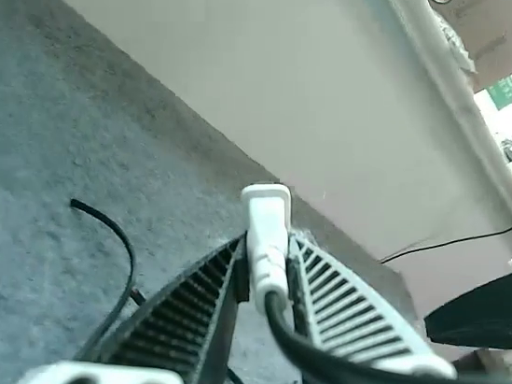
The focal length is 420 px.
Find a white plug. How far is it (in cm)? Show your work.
Location: (266, 208)
Endpoints: (247, 250), (287, 248)
Size in pixels = √((287 - 247)² + (250 - 248)²) = 40 px
Physical size ≈ 1.2 cm
Depth = focal length × physical size / size in pixels = 420 × 1.2 / 40 = 12.6 cm
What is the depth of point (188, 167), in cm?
42.2
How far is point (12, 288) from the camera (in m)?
0.204
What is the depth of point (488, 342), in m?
0.218
